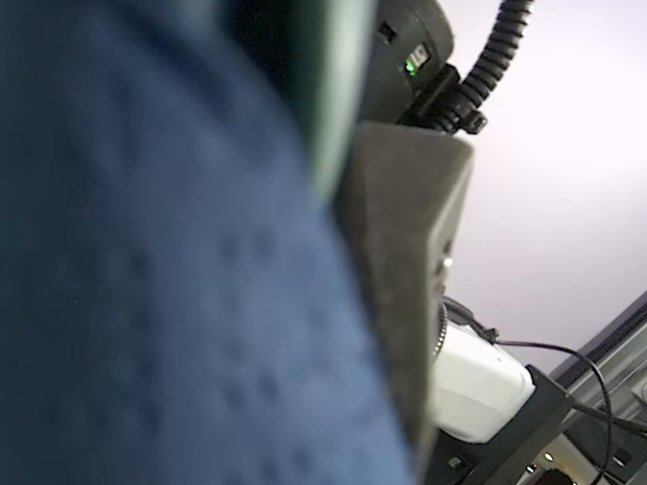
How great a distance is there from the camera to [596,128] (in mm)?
796

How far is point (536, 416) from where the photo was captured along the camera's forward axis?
400 mm

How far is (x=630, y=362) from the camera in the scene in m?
0.809

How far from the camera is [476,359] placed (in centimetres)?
35.0

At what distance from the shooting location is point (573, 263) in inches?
31.91

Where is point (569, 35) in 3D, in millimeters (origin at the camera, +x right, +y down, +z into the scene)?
(232, -188, 778)

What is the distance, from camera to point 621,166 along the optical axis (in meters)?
0.808

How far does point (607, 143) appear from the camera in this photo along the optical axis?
800 millimetres

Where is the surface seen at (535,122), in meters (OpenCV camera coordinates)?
(0.207, -0.110, 0.781)

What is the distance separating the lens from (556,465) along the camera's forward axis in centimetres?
45.5

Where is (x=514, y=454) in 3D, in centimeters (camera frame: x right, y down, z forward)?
(11.0, 12.2, 41.1)

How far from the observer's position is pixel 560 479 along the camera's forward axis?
44.9 cm
